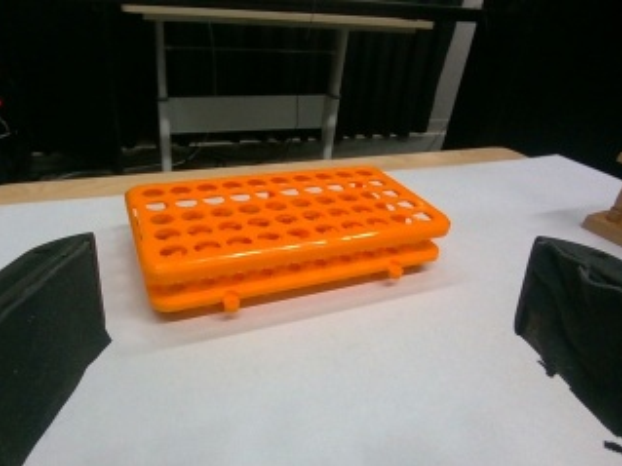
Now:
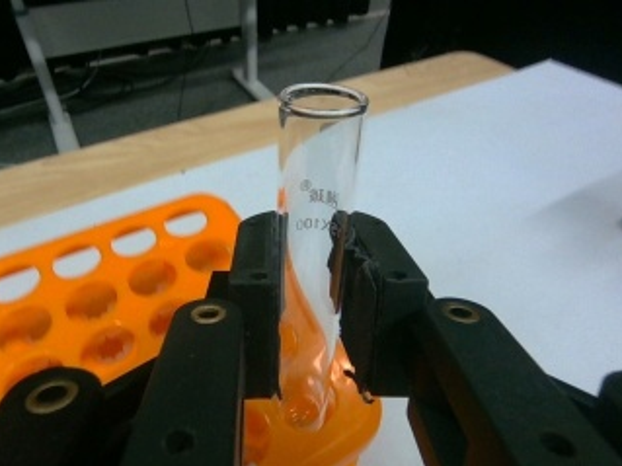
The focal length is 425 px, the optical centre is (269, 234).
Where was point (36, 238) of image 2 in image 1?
hidden
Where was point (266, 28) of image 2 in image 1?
[339, 134]
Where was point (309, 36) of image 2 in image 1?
[374, 143]
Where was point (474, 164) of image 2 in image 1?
[499, 193]
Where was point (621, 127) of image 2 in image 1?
[594, 189]
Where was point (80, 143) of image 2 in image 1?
hidden
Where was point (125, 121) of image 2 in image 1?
hidden
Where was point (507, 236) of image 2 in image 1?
[514, 220]
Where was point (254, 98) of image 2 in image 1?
hidden
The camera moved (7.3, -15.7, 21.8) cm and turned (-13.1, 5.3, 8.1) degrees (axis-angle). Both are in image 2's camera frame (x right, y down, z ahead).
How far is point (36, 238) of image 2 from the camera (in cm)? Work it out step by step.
Match in image 1: hidden, so can't triangulate
Depth by eye: about 23.6 cm
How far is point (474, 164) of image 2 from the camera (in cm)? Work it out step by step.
Match in image 1: (499, 193)
Lens distortion: small
Without the rotation = (499, 193) rotated by (13.1, -5.3, -8.1) degrees = (447, 65)
Shift in y = 65 - 164 = -99 px
Pixels from centre = 65 - 234 = -169 px
Depth = (focal length * move down - pixels from centre * move ahead) / shift = (425 * (-15.7) - (-169) * 21.8) / (-99) = (-6672.5 - (-3684.2)) / (-99) = -2988.3 / (-99) = 30.2 cm
